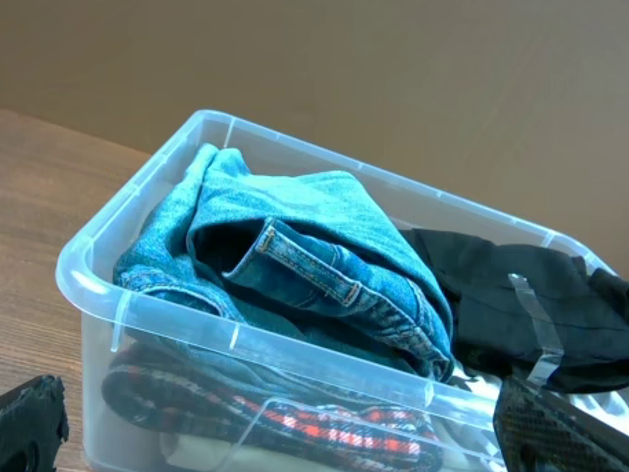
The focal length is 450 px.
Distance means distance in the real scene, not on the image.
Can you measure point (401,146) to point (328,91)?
Approx. 0.123 m
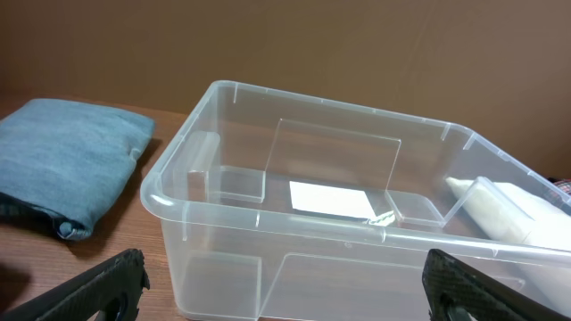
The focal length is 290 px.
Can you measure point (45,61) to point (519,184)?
Approx. 0.776 m
